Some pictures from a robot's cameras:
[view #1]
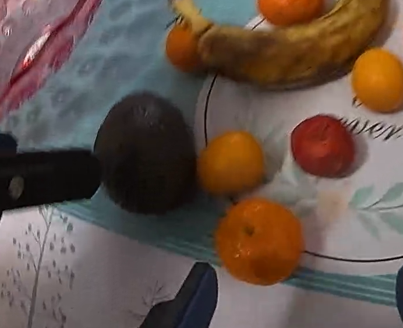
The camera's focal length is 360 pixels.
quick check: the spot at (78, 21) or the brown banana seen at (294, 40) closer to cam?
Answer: brown banana seen at (294, 40)
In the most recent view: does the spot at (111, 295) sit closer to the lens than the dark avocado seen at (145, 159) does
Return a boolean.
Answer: false
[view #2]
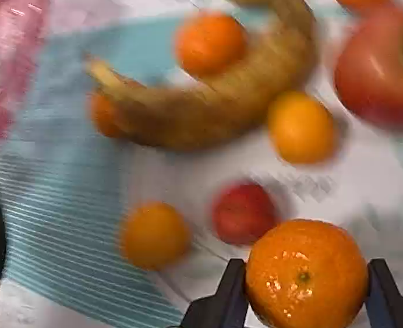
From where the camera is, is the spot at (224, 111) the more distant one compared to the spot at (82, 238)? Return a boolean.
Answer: false
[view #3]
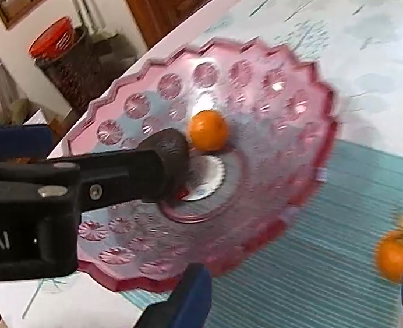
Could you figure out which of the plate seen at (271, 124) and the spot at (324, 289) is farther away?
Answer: plate seen at (271, 124)
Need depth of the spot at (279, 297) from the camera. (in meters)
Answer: 0.252
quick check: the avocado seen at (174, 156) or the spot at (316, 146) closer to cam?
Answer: spot at (316, 146)
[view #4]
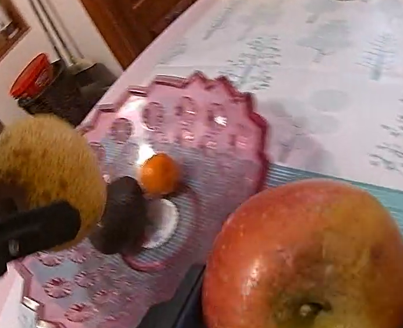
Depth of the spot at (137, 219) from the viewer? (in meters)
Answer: 0.336
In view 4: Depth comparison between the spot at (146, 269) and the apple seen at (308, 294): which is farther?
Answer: spot at (146, 269)
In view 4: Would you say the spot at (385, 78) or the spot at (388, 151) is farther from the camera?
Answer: spot at (385, 78)
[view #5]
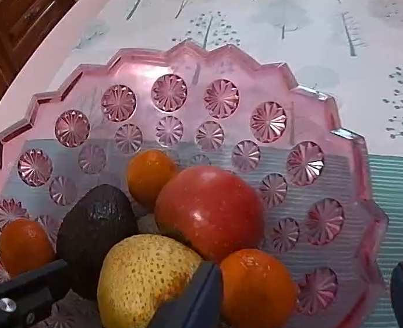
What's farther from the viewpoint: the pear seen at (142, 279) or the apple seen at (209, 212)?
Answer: apple
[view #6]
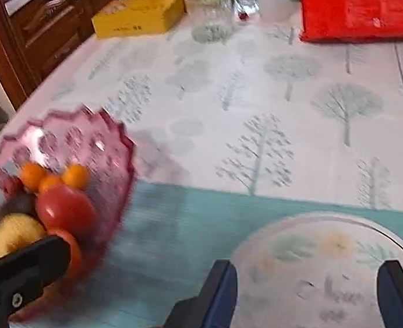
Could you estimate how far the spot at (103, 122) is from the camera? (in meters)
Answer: 0.405
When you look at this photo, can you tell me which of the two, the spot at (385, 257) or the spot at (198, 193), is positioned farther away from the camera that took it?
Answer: spot at (198, 193)
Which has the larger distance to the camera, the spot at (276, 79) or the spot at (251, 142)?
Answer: spot at (276, 79)
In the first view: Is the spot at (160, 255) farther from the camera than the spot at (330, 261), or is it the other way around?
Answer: spot at (160, 255)
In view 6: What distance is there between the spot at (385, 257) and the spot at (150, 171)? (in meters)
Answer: 0.279
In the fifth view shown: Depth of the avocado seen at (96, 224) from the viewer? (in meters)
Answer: 0.215
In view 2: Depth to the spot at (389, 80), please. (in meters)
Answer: 0.130
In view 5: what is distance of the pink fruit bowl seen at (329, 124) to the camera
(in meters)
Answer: 0.208
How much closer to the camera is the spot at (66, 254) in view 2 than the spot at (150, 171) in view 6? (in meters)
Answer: 0.209
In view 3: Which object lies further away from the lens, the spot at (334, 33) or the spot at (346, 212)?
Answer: spot at (334, 33)
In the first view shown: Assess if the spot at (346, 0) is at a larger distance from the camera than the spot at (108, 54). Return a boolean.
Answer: false
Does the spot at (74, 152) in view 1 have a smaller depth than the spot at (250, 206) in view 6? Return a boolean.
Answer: true
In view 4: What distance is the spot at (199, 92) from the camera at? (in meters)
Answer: 0.350
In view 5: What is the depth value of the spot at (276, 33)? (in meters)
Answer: 0.376
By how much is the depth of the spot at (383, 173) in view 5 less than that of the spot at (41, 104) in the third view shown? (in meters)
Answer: 1.295
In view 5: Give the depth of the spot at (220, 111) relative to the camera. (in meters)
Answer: 0.267
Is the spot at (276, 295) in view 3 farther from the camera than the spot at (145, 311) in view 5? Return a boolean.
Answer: true
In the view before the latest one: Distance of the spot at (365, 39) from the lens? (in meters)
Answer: 0.356
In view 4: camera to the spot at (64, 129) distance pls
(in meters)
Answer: 0.174
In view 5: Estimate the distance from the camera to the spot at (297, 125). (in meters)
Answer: 0.228
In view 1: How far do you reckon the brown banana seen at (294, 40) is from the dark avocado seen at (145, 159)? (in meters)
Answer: 0.101
